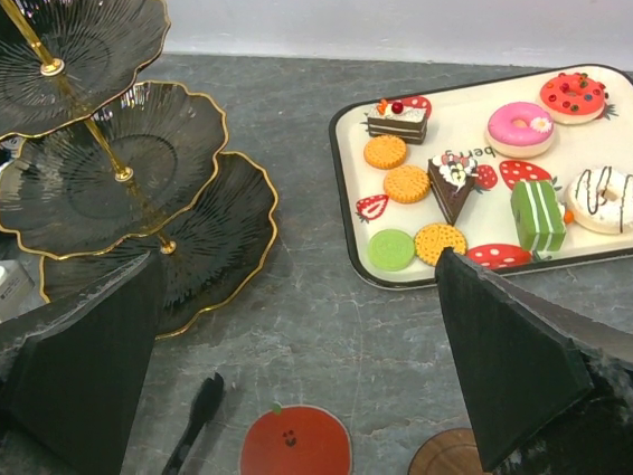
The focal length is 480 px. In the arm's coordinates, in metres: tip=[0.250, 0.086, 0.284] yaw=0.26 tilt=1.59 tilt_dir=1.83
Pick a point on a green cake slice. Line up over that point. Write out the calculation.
Green cake slice: pixel (536, 207)
Going straight down, the gripper lands at: (362, 469)
Offset right in the image ~ 0.177 m
Offset up in the image ~ 0.203 m
Image right, in the arm's axes = (cos(yaw), sin(yaw)) = (cos(0.26), sin(0.26)) = (0.966, 0.257)
Image up, in the arm's axes = (-sin(yaw), cos(yaw)) = (-0.257, 0.966)
Move = offset right * image right + offset up * image up = 0.177 * (0.966, 0.257) + 0.203 * (-0.257, 0.966) = (0.119, 0.242) m
Target = tip + move = (0.250, 0.086) + (0.119, 0.242) = (0.369, 0.328) m
Length of the move = sqrt(0.119**2 + 0.242**2) = 0.270 m
Lined up before the move (within 0.02 m)? 0.270 >= 0.02, so no
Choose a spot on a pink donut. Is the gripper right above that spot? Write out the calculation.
Pink donut: pixel (519, 133)
Going straight down, the gripper lands at: (362, 469)
Offset right in the image ~ 0.190 m
Offset up in the image ~ 0.304 m
Image right, in the arm's axes = (cos(yaw), sin(yaw)) = (cos(0.26), sin(0.26)) = (0.966, 0.257)
Image up, in the arm's axes = (-sin(yaw), cos(yaw)) = (-0.257, 0.966)
Move = offset right * image right + offset up * image up = 0.190 * (0.966, 0.257) + 0.304 * (-0.257, 0.966) = (0.105, 0.342) m
Target = tip + move = (0.250, 0.086) + (0.105, 0.342) = (0.355, 0.428) m
Length of the move = sqrt(0.105**2 + 0.342**2) = 0.358 m
Lined up (within 0.02 m)? 0.358 >= 0.02, so no
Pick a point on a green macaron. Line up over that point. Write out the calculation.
Green macaron: pixel (391, 248)
Going straight down, the gripper lands at: (362, 469)
Offset right in the image ~ 0.042 m
Offset up in the image ~ 0.186 m
Image right, in the arm's axes = (cos(yaw), sin(yaw)) = (cos(0.26), sin(0.26)) = (0.966, 0.257)
Image up, in the arm's axes = (-sin(yaw), cos(yaw)) = (-0.257, 0.966)
Move = offset right * image right + offset up * image up = 0.042 * (0.966, 0.257) + 0.186 * (-0.257, 0.966) = (-0.007, 0.190) m
Target = tip + move = (0.250, 0.086) + (-0.007, 0.190) = (0.243, 0.276) m
Length of the move = sqrt((-0.007)**2 + 0.190**2) = 0.190 m
Lined up before the move (within 0.02 m)? 0.190 >= 0.02, so no
